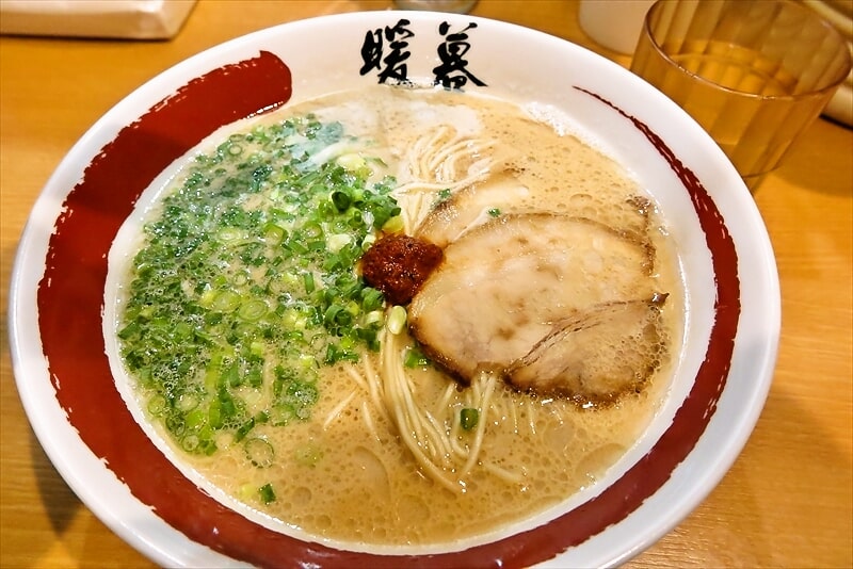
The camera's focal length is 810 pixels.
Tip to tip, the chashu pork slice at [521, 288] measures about 0.073 m.
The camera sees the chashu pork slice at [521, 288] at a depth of 0.232 m.
